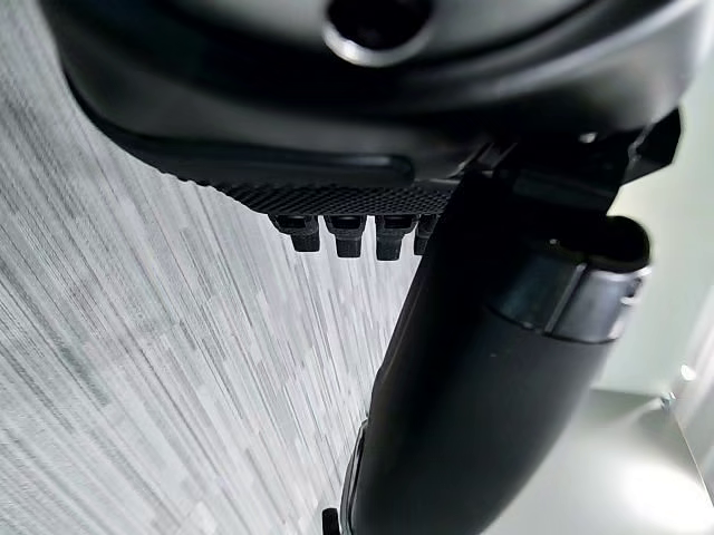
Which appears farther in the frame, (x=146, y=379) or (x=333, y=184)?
(x=146, y=379)

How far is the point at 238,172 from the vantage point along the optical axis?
67 millimetres

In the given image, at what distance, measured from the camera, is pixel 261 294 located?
104.6 centimetres

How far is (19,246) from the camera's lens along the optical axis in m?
0.516

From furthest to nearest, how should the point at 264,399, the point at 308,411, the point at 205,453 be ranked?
the point at 308,411 → the point at 264,399 → the point at 205,453

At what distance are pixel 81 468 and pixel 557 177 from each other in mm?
864

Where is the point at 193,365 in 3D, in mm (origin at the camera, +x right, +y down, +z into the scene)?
(-437, 199, 826)

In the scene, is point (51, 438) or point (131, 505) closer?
point (51, 438)

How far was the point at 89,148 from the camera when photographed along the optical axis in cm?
59.8

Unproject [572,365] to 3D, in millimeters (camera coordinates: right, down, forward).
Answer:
(34, 14, 58)

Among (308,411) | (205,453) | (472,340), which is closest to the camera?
(472,340)

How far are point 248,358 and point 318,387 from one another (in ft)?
1.533

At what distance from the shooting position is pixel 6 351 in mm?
506

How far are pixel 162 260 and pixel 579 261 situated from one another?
84.7cm

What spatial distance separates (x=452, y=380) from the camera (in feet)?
0.218

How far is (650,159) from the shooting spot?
0.173 feet

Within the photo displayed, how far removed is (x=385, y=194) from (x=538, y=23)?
0.050 m

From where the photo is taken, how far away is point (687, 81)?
4.1 cm

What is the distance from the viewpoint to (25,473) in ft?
1.737

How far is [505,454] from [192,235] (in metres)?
0.881

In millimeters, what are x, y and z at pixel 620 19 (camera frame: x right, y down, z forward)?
(25, -27, 34)

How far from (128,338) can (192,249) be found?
0.238 meters

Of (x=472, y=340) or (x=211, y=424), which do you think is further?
(x=211, y=424)
